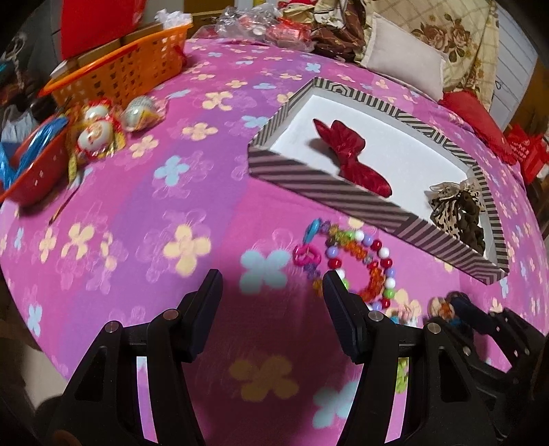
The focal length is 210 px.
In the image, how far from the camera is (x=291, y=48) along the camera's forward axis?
0.556m

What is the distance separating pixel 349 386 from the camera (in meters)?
0.108

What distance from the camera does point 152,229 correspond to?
0.159 meters

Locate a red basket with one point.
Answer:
(34, 168)

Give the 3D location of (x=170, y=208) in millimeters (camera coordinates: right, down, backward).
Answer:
(-89, -15, -171)

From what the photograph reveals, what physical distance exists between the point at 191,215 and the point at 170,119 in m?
0.173

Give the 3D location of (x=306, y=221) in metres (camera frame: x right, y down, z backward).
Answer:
(0.029, -0.003, -0.175)

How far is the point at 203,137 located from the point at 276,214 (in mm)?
134

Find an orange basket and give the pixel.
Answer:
[117, 74]

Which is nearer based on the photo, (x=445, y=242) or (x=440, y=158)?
(x=445, y=242)

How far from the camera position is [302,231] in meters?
0.170

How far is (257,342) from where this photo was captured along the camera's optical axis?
0.405 feet

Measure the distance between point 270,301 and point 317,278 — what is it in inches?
1.51

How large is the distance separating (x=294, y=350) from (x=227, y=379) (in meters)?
0.049

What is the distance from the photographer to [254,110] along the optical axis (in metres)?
0.262

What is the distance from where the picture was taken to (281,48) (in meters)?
0.525

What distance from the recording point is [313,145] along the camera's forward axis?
0.226 m

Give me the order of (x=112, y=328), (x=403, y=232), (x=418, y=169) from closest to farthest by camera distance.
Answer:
1. (x=112, y=328)
2. (x=403, y=232)
3. (x=418, y=169)
